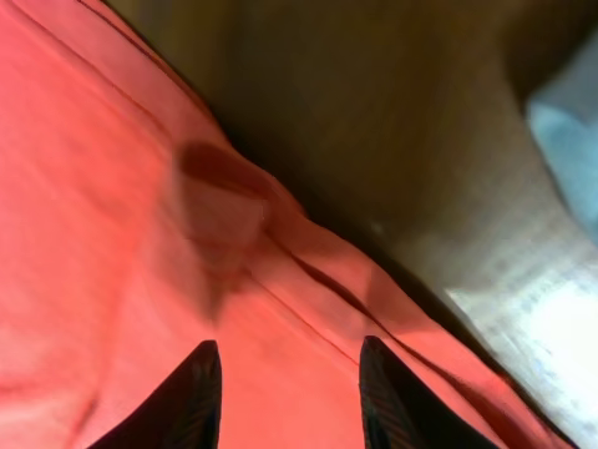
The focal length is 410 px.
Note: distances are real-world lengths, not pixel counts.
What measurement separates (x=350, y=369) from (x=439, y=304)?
0.112ft

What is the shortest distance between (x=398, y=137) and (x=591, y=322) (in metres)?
0.062

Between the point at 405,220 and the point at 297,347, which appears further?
the point at 297,347

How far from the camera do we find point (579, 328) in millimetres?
96

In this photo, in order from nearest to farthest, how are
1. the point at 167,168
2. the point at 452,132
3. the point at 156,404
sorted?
the point at 156,404
the point at 452,132
the point at 167,168

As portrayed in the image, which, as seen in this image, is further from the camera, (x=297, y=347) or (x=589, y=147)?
(x=297, y=347)

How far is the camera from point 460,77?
0.084 m

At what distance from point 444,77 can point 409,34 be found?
1.2cm

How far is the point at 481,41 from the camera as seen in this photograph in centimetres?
8.0

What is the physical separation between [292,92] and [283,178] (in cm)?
2.1

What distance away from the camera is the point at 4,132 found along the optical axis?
126 mm

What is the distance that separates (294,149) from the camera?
0.100 metres

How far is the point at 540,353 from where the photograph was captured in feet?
0.331

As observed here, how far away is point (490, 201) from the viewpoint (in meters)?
0.091

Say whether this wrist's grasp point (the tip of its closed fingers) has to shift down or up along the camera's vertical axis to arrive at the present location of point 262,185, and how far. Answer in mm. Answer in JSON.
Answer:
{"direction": "up", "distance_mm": 45}

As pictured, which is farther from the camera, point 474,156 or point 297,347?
point 297,347

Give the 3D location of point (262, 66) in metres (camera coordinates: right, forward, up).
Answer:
(-0.009, 0.094, 0.037)

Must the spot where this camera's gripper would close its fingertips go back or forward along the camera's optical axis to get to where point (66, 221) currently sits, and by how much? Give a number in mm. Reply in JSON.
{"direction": "forward", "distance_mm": 37}

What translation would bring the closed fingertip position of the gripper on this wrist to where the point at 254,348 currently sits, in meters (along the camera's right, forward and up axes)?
(-0.011, 0.032, -0.005)

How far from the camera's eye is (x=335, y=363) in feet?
0.396

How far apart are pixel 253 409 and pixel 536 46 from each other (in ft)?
0.426

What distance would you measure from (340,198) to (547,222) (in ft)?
0.150

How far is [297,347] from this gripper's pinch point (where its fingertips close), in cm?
2.8

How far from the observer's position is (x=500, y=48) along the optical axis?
3.13 inches

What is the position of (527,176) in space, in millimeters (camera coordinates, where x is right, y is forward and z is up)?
(49, 87, 10)

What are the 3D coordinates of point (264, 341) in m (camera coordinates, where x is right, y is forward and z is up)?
(-0.011, 0.125, -0.036)

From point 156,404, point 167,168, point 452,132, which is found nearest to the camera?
point 156,404
